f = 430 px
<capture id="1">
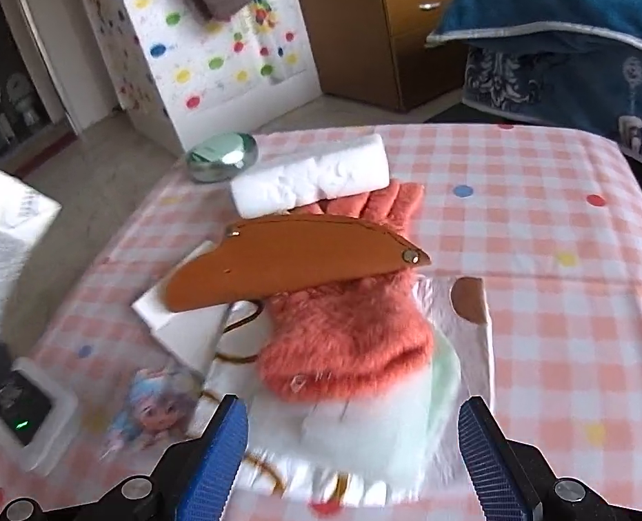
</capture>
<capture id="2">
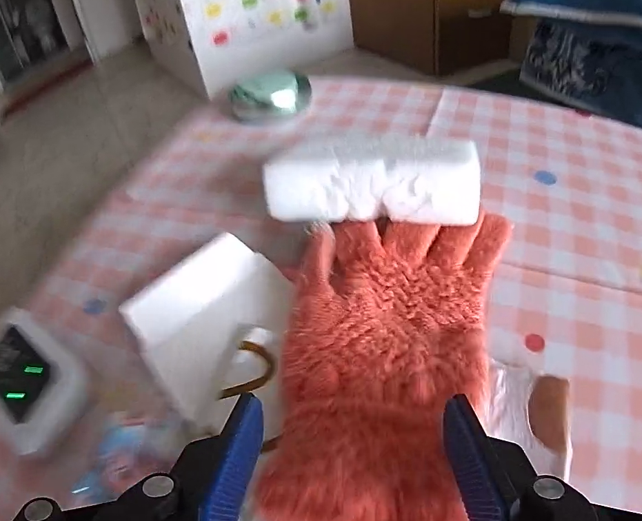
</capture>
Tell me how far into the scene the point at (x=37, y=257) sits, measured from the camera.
Depth: 38.7 inches.
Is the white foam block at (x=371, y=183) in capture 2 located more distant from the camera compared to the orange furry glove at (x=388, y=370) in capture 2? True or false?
True
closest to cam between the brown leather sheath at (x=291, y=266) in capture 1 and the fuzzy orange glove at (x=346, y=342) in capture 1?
Pretty sure it's the fuzzy orange glove.
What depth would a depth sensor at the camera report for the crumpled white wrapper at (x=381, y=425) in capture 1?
Looks like 6.1 inches.
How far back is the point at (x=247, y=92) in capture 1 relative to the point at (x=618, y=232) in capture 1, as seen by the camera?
By about 48.1 inches.
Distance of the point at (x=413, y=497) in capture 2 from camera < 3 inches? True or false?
False
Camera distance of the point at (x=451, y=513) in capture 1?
Somewhere near 5.4 inches.
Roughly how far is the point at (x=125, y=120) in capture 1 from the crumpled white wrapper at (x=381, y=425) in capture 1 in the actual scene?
About 104.1 inches, straight-line.
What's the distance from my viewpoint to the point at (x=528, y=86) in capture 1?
Looks like 17.9 inches.
